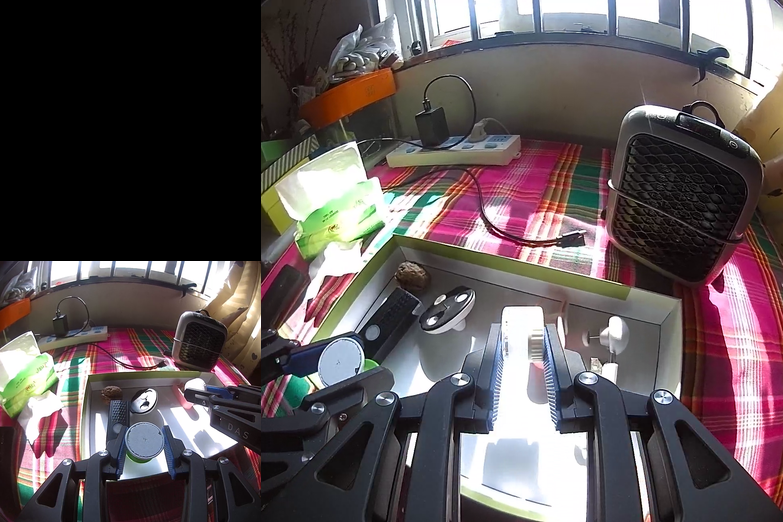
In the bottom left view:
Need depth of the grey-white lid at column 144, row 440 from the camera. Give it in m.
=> 0.10 m.
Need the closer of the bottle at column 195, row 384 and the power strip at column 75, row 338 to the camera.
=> The bottle.
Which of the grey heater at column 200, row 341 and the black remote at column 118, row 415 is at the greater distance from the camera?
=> The grey heater.
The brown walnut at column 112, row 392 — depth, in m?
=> 0.17 m.
